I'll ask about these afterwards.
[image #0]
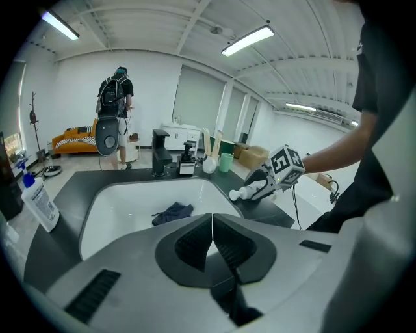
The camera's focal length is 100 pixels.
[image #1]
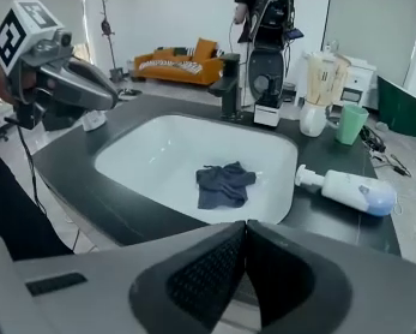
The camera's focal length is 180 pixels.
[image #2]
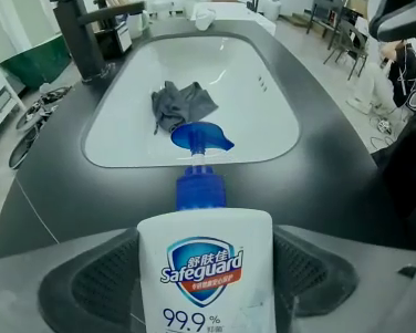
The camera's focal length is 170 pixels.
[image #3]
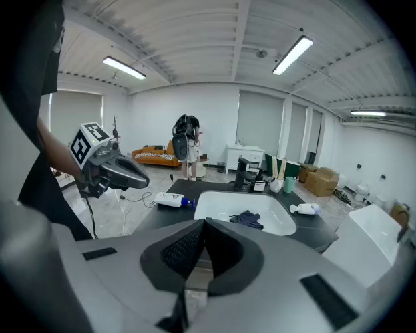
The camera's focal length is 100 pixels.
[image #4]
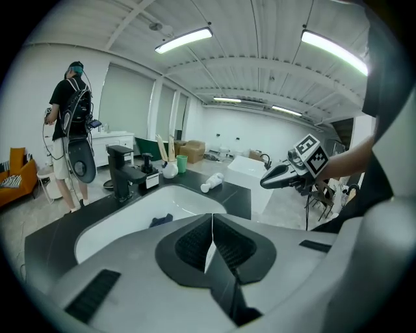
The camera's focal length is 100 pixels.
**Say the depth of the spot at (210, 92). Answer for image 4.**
The depth is 3.45 m.

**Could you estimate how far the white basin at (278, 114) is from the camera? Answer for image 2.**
It's roughly 0.24 m from the lens.

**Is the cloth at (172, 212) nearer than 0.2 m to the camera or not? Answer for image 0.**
No.

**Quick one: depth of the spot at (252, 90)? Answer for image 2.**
It's about 0.33 m away.

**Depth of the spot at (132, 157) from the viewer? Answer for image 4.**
Maybe 2.15 m.

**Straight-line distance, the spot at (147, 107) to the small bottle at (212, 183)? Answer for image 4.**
Straight line: 3.52 m.

